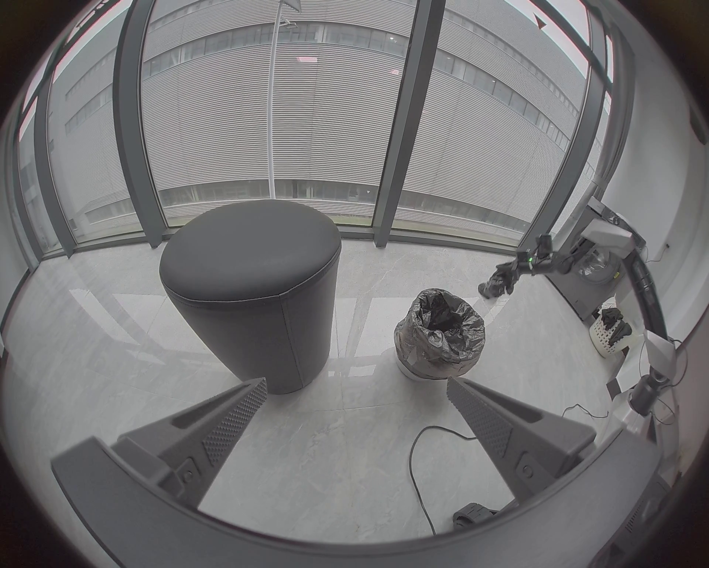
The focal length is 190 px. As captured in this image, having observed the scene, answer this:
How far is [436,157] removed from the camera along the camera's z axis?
89.3 cm

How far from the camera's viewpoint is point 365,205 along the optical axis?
1.088 meters

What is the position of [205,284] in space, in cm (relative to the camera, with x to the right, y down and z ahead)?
(-19.0, 0.0, 20.7)

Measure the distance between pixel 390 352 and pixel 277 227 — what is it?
56.2cm

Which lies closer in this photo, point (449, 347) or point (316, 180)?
point (449, 347)

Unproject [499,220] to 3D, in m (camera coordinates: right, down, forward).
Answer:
(1.150, -0.503, 1.247)

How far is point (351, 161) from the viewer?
89.1 centimetres

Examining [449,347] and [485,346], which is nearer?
[449,347]

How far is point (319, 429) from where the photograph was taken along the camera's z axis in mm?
457

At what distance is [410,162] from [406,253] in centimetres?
52.4

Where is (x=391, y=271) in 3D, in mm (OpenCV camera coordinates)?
(193, -65, 984)

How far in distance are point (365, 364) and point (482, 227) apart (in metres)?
1.368

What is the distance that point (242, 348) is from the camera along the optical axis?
0.278 meters

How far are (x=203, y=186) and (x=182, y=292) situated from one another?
1.051m

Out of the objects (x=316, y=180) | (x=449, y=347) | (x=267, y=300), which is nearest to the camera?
(x=267, y=300)

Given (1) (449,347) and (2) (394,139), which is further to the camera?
(2) (394,139)

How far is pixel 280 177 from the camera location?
901mm

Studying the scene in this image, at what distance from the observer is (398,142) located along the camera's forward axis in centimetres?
75.2

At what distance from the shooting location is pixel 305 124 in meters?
0.725

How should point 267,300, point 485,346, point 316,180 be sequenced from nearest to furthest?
1. point 267,300
2. point 485,346
3. point 316,180

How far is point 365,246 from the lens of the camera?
111.6 centimetres

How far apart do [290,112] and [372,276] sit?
885 mm

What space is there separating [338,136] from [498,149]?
0.965m
